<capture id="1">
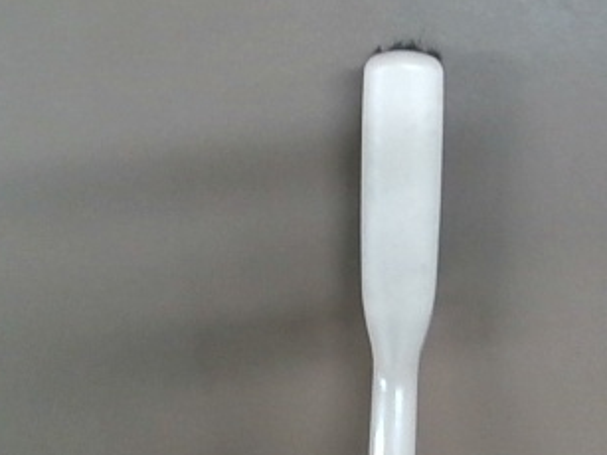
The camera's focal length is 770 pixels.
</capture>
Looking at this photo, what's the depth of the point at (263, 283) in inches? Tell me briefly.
I'd say 17.5in.
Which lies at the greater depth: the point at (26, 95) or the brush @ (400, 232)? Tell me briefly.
I'd go with the point at (26, 95).
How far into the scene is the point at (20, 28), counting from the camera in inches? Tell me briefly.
Somewhere near 17.2in.
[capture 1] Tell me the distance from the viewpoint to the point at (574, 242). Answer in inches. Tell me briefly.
About 16.1in.
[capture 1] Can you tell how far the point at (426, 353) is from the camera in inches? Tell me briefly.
It's 17.3in away.
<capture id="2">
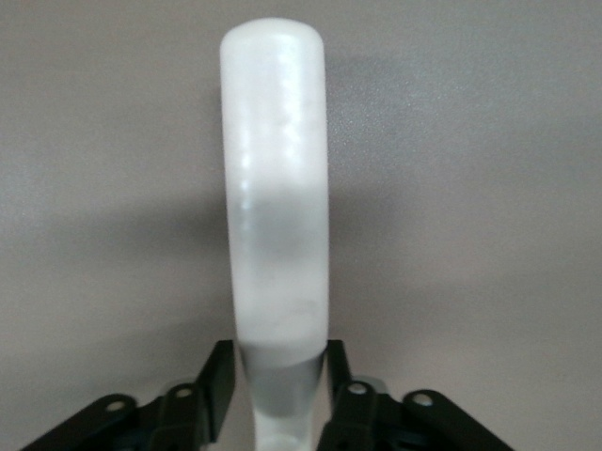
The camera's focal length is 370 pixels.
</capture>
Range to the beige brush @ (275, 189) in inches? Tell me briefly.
Close to 4.9in.
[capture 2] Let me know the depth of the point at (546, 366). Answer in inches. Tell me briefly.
Looks like 7.4in.
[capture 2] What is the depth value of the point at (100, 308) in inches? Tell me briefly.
The point at (100, 308) sits about 7.5in away.
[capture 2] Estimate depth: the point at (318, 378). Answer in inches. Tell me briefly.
Close to 5.9in.
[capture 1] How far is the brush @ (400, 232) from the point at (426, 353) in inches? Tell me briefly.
The distance is about 3.8in.
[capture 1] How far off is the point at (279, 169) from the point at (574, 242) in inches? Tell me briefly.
Estimated: 6.6in.
